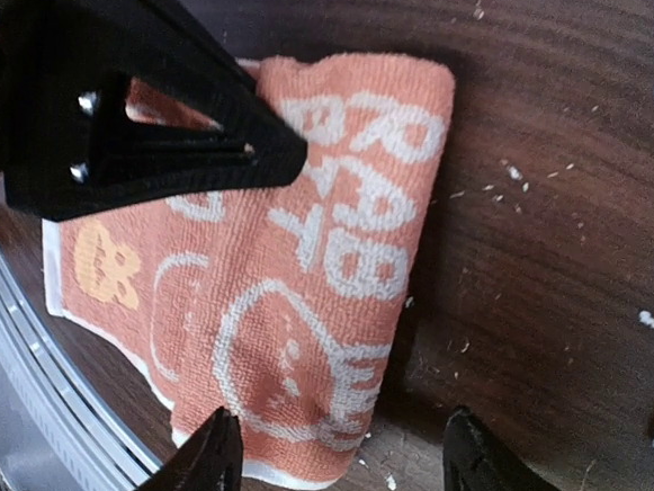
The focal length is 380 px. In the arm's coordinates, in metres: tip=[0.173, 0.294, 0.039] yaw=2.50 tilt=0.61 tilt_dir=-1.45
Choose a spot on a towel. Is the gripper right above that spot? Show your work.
Towel: pixel (252, 302)
Where the gripper would land: (358, 409)
Gap right in the picture ≈ -0.031 m
Gap up in the picture ≈ 0.032 m
Picture right, in the arm's axes = (cos(yaw), sin(yaw)) = (cos(2.50), sin(2.50)) = (-0.801, 0.598)
Picture up, in the arm's axes = (-sin(yaw), cos(yaw)) = (-0.598, -0.801)
Move = gap right × picture right + gap up × picture up = -0.031 × (-0.801, 0.598) + 0.032 × (-0.598, -0.801) = (0.006, -0.044) m
Goal = tip + move = (0.173, 0.294) + (0.006, -0.044) = (0.179, 0.250) m
Length of the move = √(0.006² + (-0.044)²) = 0.044 m
Lined up (within 0.02 m)? 0.044 ≥ 0.02, so no
